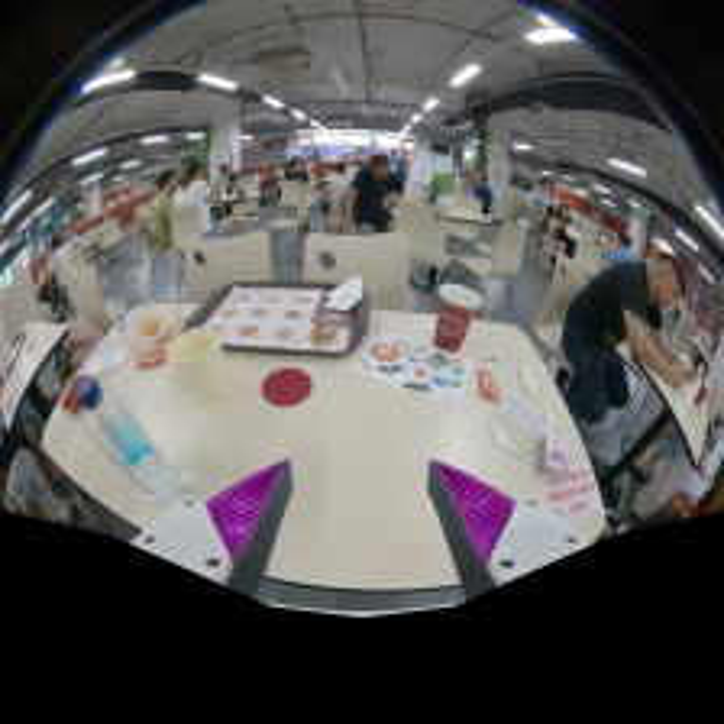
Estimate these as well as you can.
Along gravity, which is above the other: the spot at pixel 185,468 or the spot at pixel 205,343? the spot at pixel 205,343
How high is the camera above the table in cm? 35.9 cm
